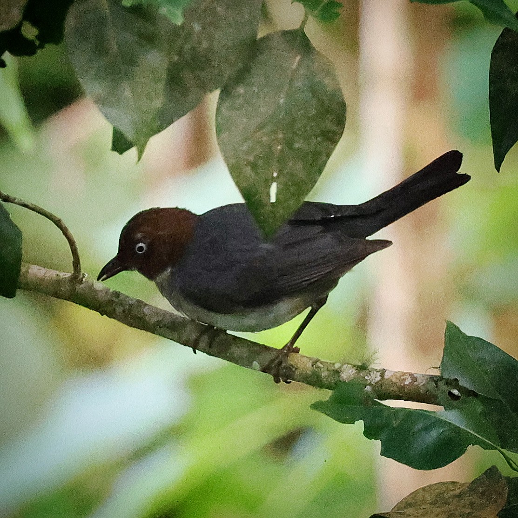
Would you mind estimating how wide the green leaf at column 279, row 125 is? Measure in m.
0.054 m or so.

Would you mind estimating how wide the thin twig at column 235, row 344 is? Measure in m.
0.011 m or so.

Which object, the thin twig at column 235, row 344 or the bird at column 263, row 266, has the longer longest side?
The thin twig is physically larger.

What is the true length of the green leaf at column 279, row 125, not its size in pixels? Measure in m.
Somewhere around 0.087 m.

